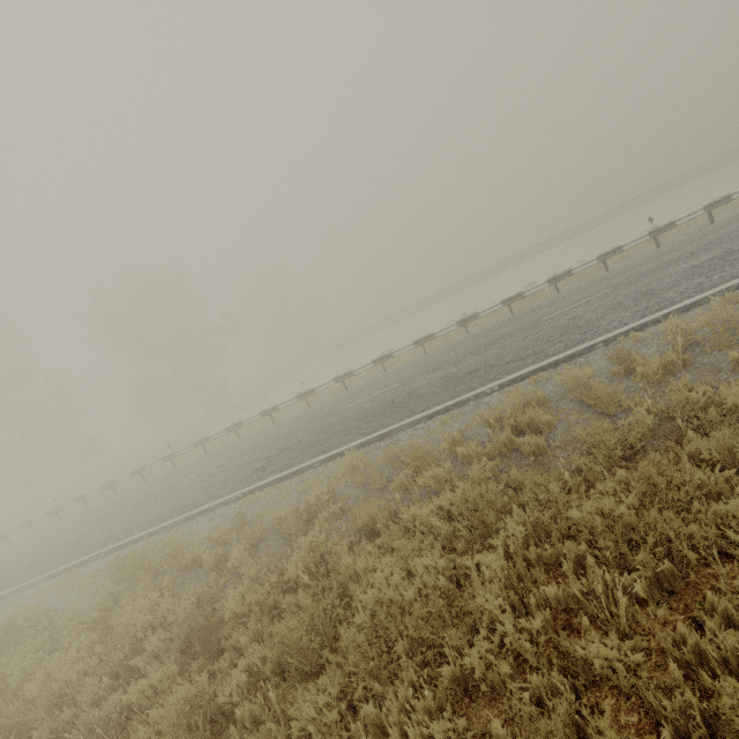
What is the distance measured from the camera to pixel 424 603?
4.04 metres

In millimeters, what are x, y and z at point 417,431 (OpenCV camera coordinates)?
(1147, 1479, 8844)

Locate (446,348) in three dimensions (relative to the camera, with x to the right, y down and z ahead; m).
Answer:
(3.17, -0.88, 15.27)

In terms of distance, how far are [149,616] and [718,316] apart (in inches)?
403

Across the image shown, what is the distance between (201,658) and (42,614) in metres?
6.90

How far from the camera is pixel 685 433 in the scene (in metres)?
4.85

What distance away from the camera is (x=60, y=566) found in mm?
11727

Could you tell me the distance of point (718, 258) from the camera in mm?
9641

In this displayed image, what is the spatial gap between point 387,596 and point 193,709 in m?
2.48

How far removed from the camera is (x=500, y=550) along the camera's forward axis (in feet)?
13.6

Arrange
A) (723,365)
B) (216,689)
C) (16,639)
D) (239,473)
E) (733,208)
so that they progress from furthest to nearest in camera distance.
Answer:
(733,208) → (239,473) → (16,639) → (723,365) → (216,689)

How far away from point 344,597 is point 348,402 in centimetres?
939

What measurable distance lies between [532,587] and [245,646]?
3623mm

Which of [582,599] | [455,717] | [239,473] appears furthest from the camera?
[239,473]

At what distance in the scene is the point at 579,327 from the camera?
9.75 metres

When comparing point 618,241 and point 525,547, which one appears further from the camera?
point 618,241

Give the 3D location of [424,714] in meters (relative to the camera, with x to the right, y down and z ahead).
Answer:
(0.42, 2.67, 2.86)

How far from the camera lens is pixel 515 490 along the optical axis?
17.7 ft

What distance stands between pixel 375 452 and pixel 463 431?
226 centimetres

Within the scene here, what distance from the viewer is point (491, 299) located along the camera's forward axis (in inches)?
1134

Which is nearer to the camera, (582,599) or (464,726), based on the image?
(464,726)
